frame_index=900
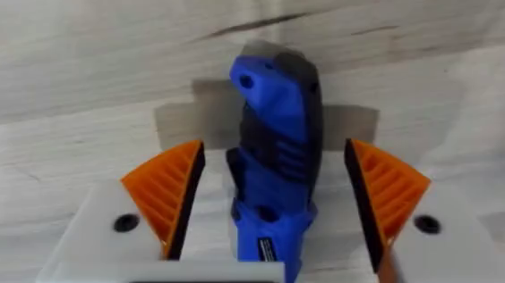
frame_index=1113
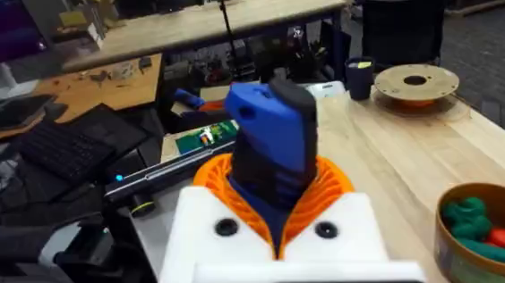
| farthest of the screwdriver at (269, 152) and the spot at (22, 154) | the spot at (22, 154) |
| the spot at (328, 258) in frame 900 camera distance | 28.4cm |
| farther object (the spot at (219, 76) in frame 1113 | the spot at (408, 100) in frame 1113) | the spot at (219, 76) in frame 1113 |
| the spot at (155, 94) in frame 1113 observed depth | 143.4cm |
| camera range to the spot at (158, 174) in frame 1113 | 27.5cm |
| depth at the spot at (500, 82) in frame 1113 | 231.4cm |
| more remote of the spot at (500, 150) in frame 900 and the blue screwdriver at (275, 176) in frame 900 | the spot at (500, 150) in frame 900 |
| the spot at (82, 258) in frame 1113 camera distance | 35.8cm |
